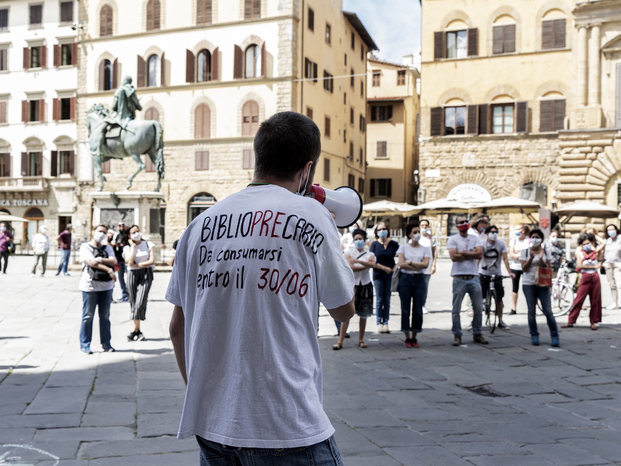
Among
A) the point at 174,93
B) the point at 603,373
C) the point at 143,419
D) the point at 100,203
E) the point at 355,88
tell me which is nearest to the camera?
the point at 143,419

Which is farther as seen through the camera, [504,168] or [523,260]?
[504,168]

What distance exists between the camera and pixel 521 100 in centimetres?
3052

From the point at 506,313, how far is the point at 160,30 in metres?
29.6

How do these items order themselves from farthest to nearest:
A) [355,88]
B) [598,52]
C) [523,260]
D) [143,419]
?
1. [355,88]
2. [598,52]
3. [523,260]
4. [143,419]

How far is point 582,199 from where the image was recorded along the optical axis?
93.9 ft

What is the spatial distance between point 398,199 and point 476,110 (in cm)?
1771

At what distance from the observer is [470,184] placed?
3135 centimetres

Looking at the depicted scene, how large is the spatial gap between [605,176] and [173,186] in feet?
68.0

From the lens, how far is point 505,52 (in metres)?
30.8

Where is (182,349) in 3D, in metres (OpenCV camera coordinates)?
(-0.41, 0.37, 2.27)

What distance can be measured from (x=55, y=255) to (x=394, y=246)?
19.1 meters

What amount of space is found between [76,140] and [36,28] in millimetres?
7696

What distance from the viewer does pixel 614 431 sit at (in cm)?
528

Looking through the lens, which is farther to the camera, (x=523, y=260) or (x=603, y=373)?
(x=523, y=260)

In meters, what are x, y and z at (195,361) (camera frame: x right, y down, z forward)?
(-0.33, 0.37, 2.05)

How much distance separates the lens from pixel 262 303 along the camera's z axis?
196 centimetres

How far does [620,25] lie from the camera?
91.3 ft

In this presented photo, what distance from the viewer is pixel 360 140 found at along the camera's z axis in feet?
151

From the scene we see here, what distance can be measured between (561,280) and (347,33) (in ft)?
110

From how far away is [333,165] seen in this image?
40.0 m

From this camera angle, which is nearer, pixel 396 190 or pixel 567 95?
pixel 567 95

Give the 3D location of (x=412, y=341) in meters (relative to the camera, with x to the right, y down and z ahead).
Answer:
(1.30, 1.39, 9.12)
